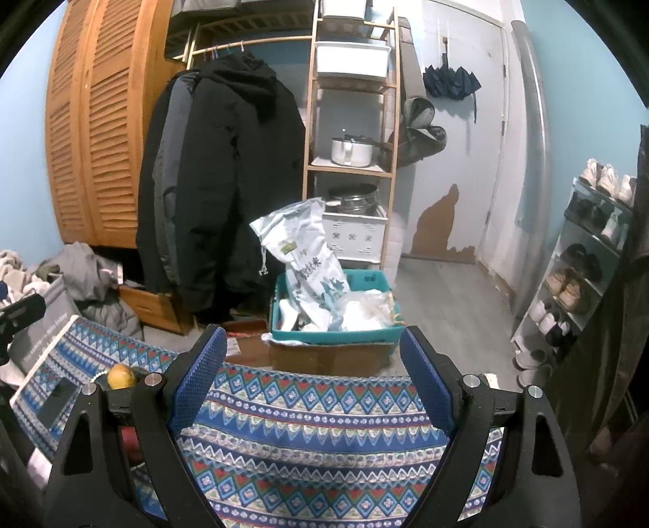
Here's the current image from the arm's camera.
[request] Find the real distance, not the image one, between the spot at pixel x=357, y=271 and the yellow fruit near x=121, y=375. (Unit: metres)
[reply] ~0.737 metres
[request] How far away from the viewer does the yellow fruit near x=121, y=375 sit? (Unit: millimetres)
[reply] ~337 millimetres
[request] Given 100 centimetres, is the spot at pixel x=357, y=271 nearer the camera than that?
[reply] yes
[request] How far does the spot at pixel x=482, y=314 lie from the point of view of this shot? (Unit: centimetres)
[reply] ~118.3 centimetres
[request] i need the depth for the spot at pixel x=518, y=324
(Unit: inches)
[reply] ~42.4 inches
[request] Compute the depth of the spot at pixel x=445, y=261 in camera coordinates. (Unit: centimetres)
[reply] ~172.1 centimetres
